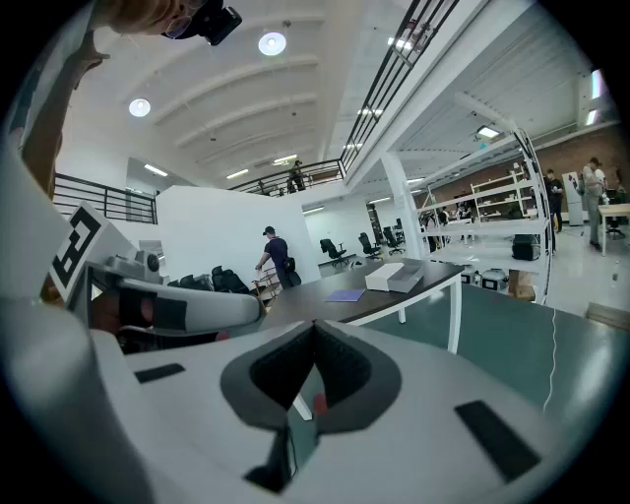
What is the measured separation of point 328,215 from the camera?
592.4 cm

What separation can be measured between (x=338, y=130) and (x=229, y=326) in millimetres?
7156

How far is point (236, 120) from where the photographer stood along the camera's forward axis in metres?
3.904

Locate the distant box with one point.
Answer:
(397, 277)

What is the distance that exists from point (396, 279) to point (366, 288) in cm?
19.0

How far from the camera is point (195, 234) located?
2.885m

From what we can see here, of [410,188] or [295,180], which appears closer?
[410,188]

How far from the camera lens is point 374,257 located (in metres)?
5.784

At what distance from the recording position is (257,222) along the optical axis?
3.239 m

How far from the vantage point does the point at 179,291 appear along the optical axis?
7.4 cm

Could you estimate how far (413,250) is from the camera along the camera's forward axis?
2.539 meters

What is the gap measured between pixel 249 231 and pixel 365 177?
3.352m

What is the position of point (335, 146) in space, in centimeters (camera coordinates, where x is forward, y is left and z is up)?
(616.4, -99.9, 490.3)

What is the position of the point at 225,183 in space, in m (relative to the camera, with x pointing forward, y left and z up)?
(7.281, 4.988, 3.742)

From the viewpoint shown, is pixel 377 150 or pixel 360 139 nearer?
pixel 377 150

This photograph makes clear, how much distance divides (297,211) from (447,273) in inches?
123.30

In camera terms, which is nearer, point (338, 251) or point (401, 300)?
point (401, 300)

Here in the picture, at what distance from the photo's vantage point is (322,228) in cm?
591.1
